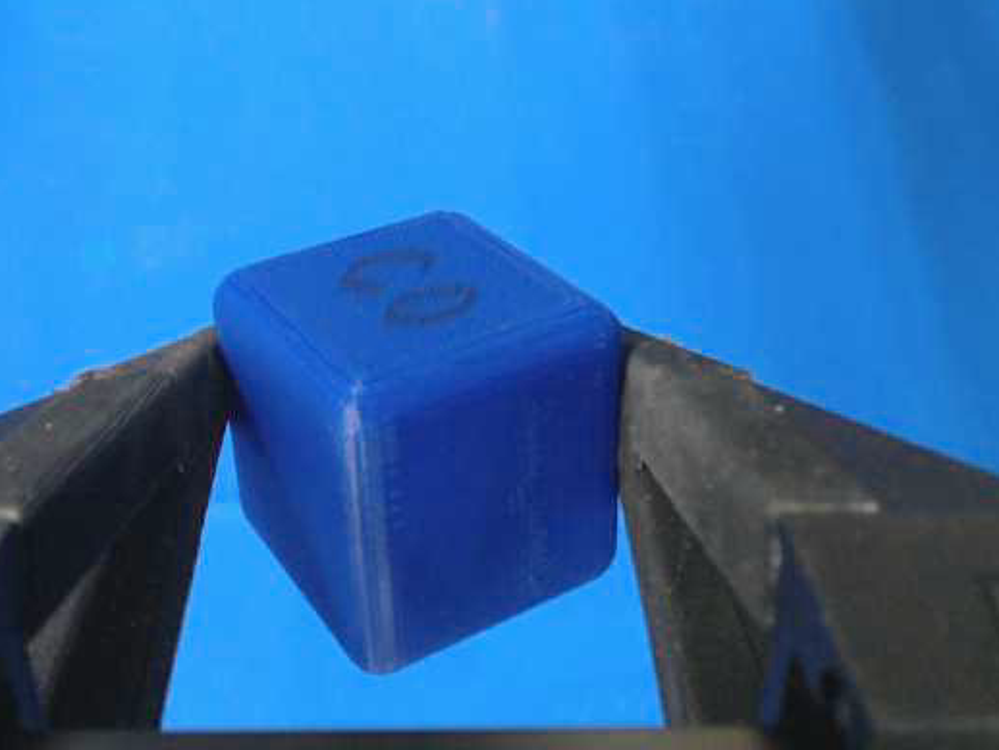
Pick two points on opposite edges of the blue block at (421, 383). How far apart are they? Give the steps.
Actual size ≈ 5.4 cm
Edge pixels: (378, 231), (490, 624)
Size in the image = √((490 - 378)² + (624 - 231)²) = 409 px
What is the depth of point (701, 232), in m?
0.467
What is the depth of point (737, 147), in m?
0.482
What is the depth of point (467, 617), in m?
0.155
